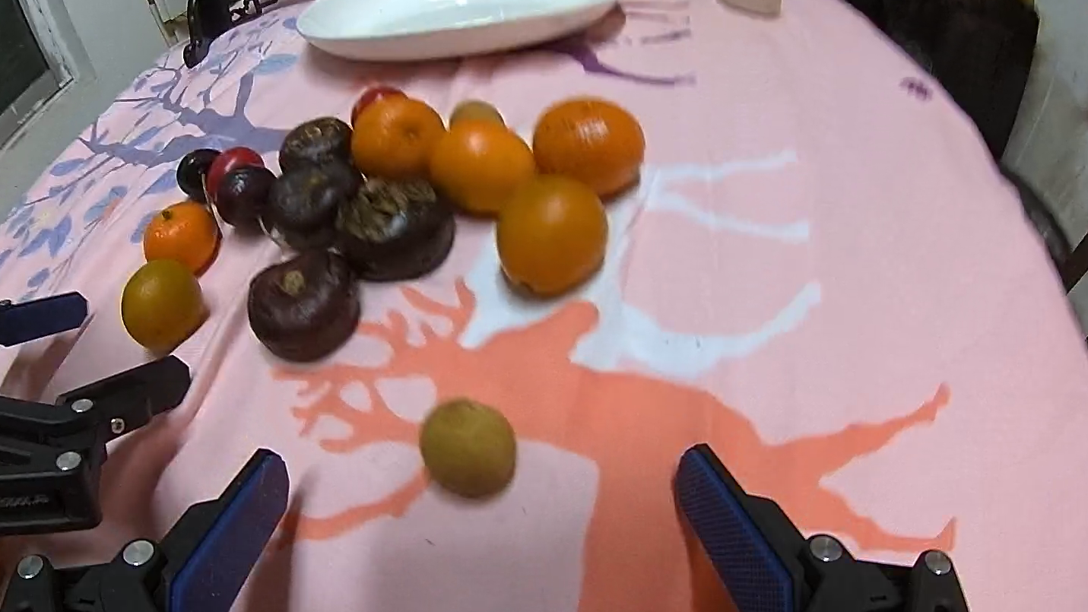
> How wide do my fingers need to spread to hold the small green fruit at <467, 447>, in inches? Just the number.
1.0
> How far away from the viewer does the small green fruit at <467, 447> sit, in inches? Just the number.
4.3
